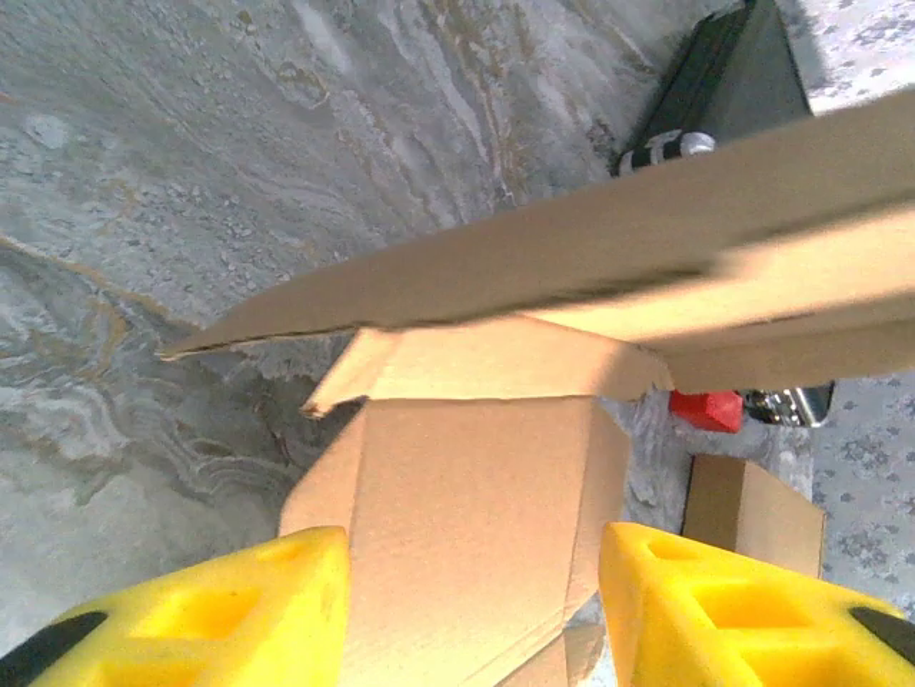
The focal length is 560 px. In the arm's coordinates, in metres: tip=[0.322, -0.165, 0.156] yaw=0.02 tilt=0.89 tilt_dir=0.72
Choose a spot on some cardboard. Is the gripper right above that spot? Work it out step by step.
Cardboard: at (745, 511)
Where the gripper would land: (193, 467)
Error right in the picture ≈ 0.374 m
Error up in the picture ≈ -0.062 m
Picture right, in the arm's axes = (cos(yaw), sin(yaw)) = (cos(0.02), sin(0.02)) = (1.000, 0.020)
Picture up, in the arm's axes = (-sin(yaw), cos(yaw)) = (-0.020, 1.000)
Move = error right · picture right + error up · picture up = 0.374 · (1.000, 0.020) + (-0.062) · (-0.020, 1.000) = (0.375, -0.055) m
New position = tip + move = (0.322, -0.165) + (0.375, -0.055) = (0.697, -0.220) m
Length of the move = √(0.375² + (-0.055)²) = 0.379 m
Lined up (within 0.02 m)? 0.379 ≥ 0.02, so no
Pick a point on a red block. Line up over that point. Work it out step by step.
Red block: at (716, 411)
Where the gripper would land: (193, 467)
Error right in the picture ≈ 0.354 m
Error up in the picture ≈ 0.012 m
Picture right, in the arm's axes = (cos(yaw), sin(yaw)) = (cos(0.02), sin(0.02)) = (1.000, 0.020)
Picture up, in the arm's axes = (-sin(yaw), cos(yaw)) = (-0.020, 1.000)
Move = error right · picture right + error up · picture up = 0.354 · (1.000, 0.020) + 0.012 · (-0.020, 1.000) = (0.354, 0.019) m
New position = tip + move = (0.322, -0.165) + (0.354, 0.019) = (0.676, -0.146) m
Length of the move = √(0.354² + 0.019²) = 0.355 m
Lined up before the move (within 0.02 m)? 0.355 ≥ 0.02, so no
